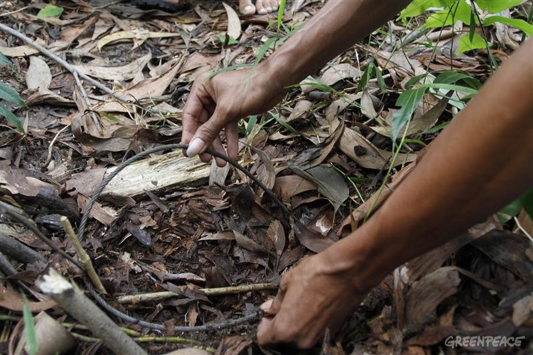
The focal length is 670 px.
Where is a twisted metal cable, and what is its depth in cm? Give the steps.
Location: (157, 325)
Endpoints: (165, 329), (169, 145)
Size in pixels = sqrt((169 - 165)^2 + (329 - 145)^2) = 184 px
Actual size: about 21.2 cm
Depth = focal length * actual size / size in pixels = 670 * 21.2 / 184 = 77.2 cm
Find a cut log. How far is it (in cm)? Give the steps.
Location: (159, 175)
Endpoints: (106, 187), (210, 166)
Size in pixels = sqrt((210 - 106)^2 + (187 - 166)^2) = 106 px
Actual size: about 15.2 cm
Depth = focal length * actual size / size in pixels = 670 * 15.2 / 106 = 96.1 cm
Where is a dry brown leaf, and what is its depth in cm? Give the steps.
Location: (132, 36)
Endpoints: (98, 41), (178, 33)
Size in pixels = sqrt((178 - 98)^2 + (41 - 33)^2) = 80 px
Actual size: about 15.5 cm
Depth = focal length * actual size / size in pixels = 670 * 15.5 / 80 = 129.8 cm
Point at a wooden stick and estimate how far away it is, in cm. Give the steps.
Location: (203, 290)
Endpoints: (116, 300), (276, 286)
Size in pixels = sqrt((276 - 116)^2 + (300 - 286)^2) = 161 px
Actual size: about 19.4 cm
Depth = focal length * actual size / size in pixels = 670 * 19.4 / 161 = 80.7 cm
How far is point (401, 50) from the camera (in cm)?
113.4
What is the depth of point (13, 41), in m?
1.203
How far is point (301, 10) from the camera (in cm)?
130.8
